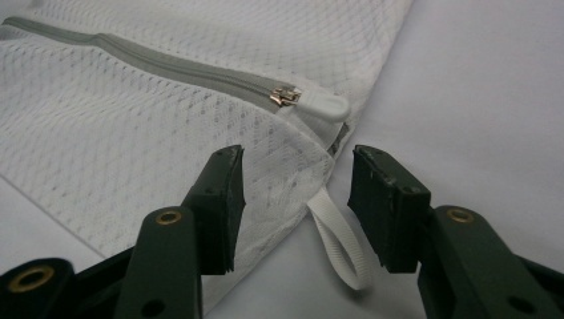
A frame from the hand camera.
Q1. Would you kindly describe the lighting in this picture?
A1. The lighting is soft and rather dim, with a greyish cast and only gentle shadows.

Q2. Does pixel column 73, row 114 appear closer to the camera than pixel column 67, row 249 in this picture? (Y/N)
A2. N

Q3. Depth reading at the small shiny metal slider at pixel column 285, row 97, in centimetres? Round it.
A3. About 12 cm.

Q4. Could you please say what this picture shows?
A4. Two dark gripper fingers are positioned on either side of the corner of a white mesh bag with a grey zipper, which lies on a plain pale surface.

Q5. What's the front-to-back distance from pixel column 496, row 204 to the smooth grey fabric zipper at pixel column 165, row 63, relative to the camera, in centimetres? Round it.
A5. That's about 7 cm.

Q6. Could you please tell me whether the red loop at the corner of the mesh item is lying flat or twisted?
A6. The loop is white, not red.

